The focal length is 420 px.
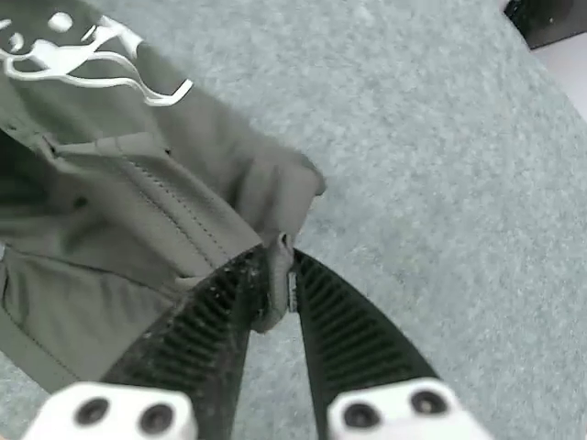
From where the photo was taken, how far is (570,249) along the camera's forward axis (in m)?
0.432

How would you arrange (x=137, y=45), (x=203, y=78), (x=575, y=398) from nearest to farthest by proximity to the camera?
1. (x=137, y=45)
2. (x=203, y=78)
3. (x=575, y=398)

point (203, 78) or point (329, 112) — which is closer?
point (203, 78)

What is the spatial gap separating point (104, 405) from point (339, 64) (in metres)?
0.310

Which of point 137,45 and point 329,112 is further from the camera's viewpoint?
point 329,112

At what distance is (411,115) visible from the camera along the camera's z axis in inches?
14.10

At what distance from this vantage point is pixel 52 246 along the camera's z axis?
252 millimetres

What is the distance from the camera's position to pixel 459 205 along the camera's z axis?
381 millimetres

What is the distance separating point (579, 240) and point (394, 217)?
22.8 cm

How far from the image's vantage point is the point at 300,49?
1.056 feet

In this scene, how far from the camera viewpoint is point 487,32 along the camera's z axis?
38.7 centimetres

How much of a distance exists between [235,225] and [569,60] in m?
0.920

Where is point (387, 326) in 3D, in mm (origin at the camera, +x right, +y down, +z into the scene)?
(23, 26, 98)

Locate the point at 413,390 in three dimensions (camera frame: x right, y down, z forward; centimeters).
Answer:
(2.3, 3.3, 7.7)

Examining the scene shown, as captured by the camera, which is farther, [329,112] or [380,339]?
[329,112]

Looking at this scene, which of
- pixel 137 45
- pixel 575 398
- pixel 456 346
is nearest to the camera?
pixel 137 45

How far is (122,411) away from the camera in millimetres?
72

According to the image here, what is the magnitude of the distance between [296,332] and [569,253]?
30.7 centimetres

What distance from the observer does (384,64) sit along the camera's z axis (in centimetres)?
34.7

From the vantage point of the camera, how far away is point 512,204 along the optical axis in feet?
1.324

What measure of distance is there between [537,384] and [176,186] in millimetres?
428

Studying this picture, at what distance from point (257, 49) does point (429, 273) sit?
23.8cm

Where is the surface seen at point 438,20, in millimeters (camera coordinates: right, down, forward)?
(132, -170, 367)
